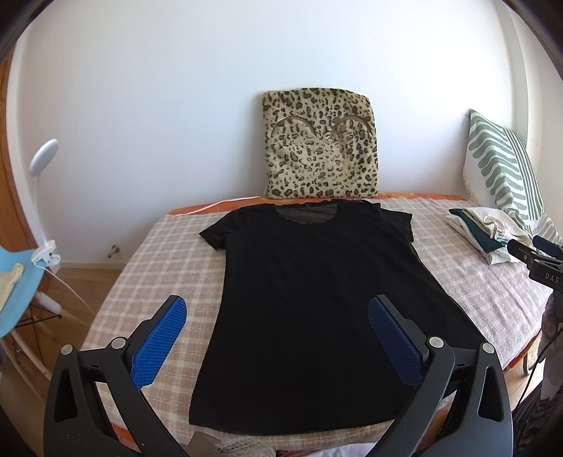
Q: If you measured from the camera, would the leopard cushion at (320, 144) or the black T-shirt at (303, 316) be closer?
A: black T-shirt
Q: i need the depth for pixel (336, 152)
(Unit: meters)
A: 0.630
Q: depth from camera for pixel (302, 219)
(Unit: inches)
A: 20.9
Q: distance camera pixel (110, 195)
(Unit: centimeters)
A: 69.3
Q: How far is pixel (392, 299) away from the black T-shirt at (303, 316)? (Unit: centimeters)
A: 14.7
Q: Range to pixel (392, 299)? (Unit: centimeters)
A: 29.6
